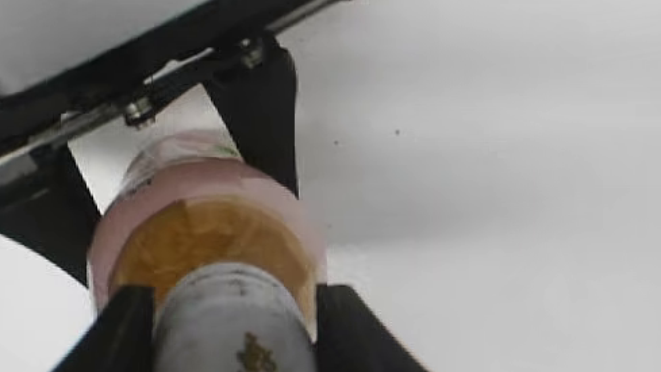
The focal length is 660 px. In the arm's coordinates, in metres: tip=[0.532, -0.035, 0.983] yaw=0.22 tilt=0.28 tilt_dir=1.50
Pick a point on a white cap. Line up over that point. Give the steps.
White cap: at (234, 364)
Where the gripper would land: (237, 336)
Gap right in the image ≈ -0.002 m
Gap up in the image ≈ 0.004 m
Image right, in the arm's axes = (cos(yaw), sin(yaw)) = (cos(0.22), sin(0.22)) = (0.976, 0.218)
Image up, in the arm's axes = (-sin(yaw), cos(yaw)) = (-0.218, 0.976)
Move = gap right × image right + gap up × image up = -0.002 × (0.976, 0.218) + 0.004 × (-0.218, 0.976) = (-0.003, 0.003) m
New position = tip + move = (0.532, -0.035) + (-0.003, 0.003) = (0.529, -0.032) m
Distance to move = √((-0.003)² + 0.003²) = 0.004 m
Lined up before the move (within 0.02 m)? 0.004 < 0.02, so yes
